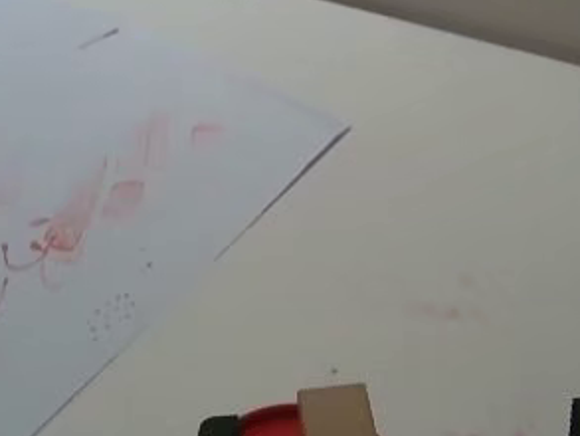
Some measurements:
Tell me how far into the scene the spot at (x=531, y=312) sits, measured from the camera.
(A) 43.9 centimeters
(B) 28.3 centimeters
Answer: B
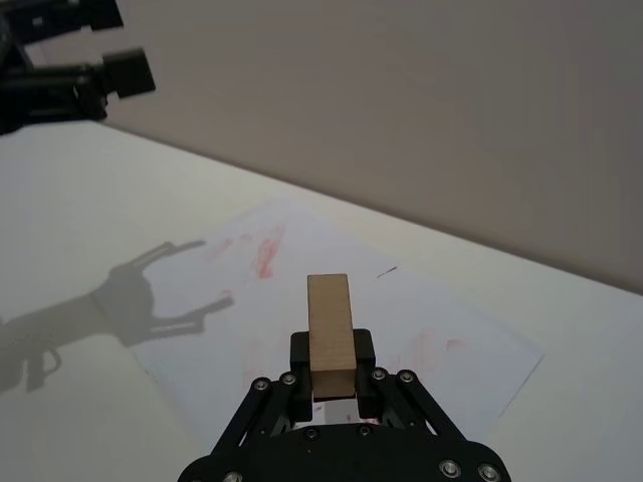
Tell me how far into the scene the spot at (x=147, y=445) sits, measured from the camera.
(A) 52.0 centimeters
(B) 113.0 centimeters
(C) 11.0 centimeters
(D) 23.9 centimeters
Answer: D
